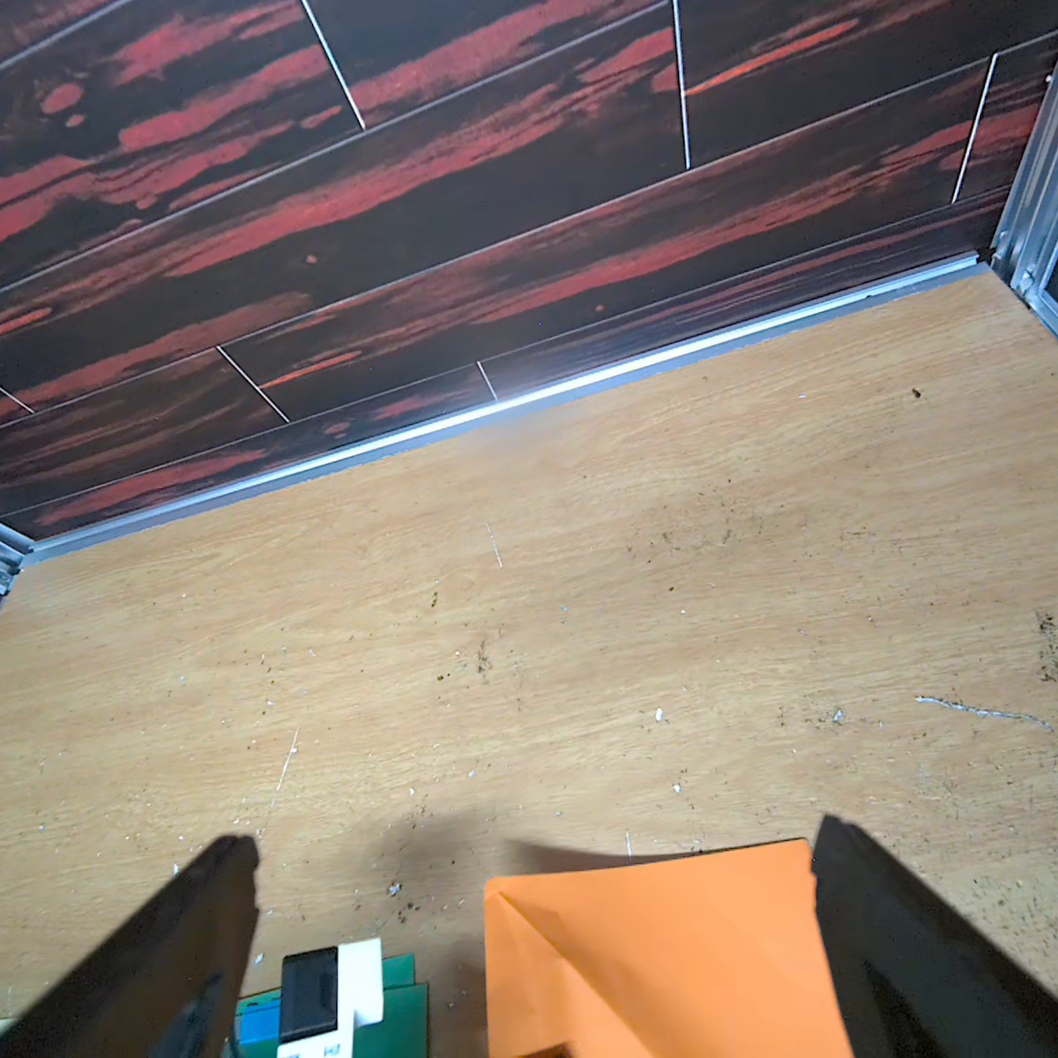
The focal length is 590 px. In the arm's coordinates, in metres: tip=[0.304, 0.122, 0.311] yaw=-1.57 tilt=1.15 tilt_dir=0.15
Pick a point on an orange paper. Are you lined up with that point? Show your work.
Orange paper: pixel (666, 960)
Where the gripper would land if lowered vertically: (695, 977)
Gap right in the picture: about -0.014 m
Gap up in the picture: about 0.007 m
Picture right, in the arm's axes = (cos(yaw), sin(yaw)) = (cos(-1.57), sin(-1.57)) = (0.001, -1.000)
Picture up, in the arm's axes = (-sin(yaw), cos(yaw)) = (1.000, 0.001)
Move = gap right * picture right + gap up * picture up = -0.014 * (0.001, -1.000) + 0.007 * (1.000, 0.001) = (0.007, 0.014) m
New position = tip + move = (0.304, 0.122) + (0.007, 0.014) = (0.311, 0.136) m
Distance to move = sqrt(0.007^2 + 0.014^2) = 0.016 m
Lined up (within 0.02 m)? 0.016 < 0.02, so yes
